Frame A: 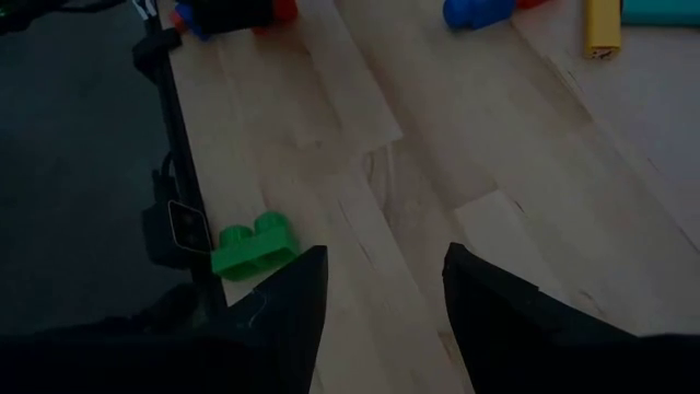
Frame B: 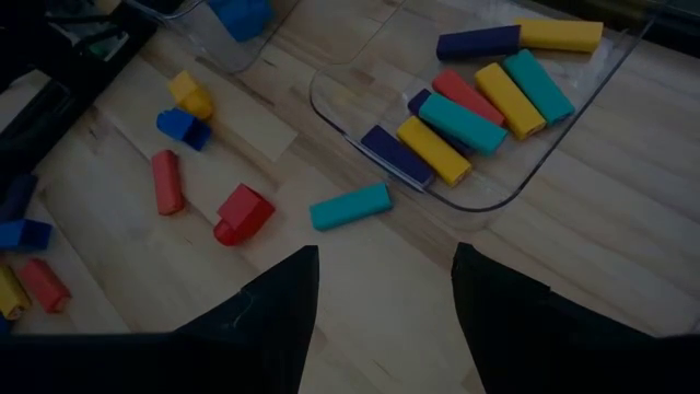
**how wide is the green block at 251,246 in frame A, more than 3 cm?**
Yes.

